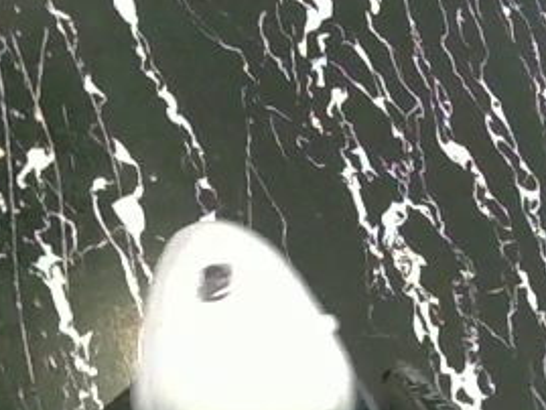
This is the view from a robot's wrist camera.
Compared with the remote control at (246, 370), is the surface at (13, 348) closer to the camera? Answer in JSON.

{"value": false}

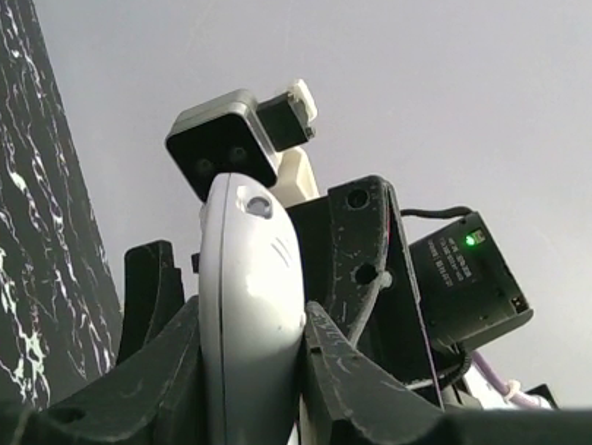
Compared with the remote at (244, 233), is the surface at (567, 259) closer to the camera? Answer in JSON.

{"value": false}

